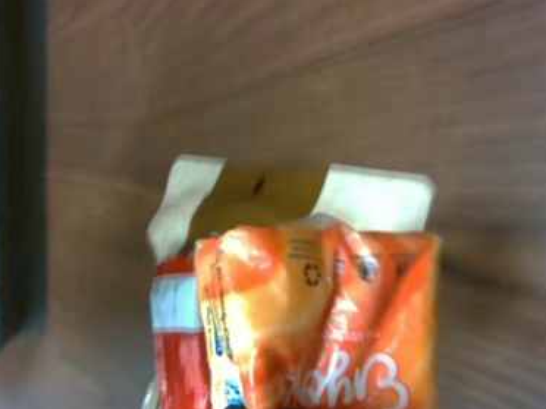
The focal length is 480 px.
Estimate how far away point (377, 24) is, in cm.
17.3
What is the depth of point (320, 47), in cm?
19.3
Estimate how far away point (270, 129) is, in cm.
21.5
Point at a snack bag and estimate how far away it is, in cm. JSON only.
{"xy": [319, 293], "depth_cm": 9.0}
